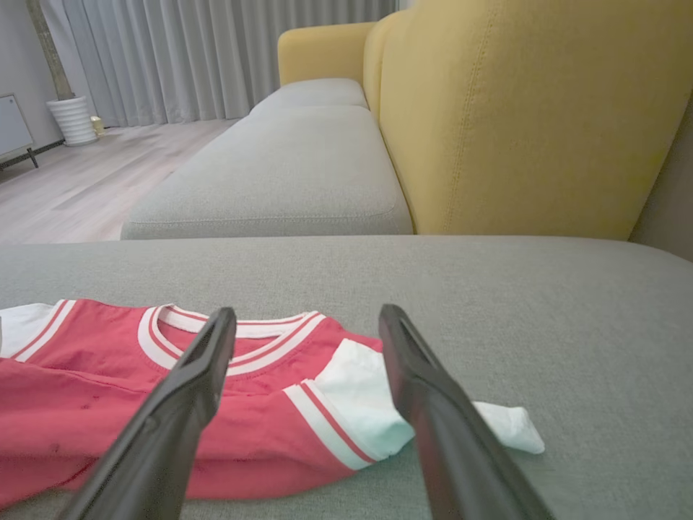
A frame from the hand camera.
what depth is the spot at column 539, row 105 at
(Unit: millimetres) 489 mm.
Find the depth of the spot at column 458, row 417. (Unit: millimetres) 71 mm.
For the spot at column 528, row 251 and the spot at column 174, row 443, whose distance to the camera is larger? The spot at column 528, row 251.
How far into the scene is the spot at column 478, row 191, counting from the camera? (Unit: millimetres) 554 mm.
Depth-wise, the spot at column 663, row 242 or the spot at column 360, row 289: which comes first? The spot at column 360, row 289.
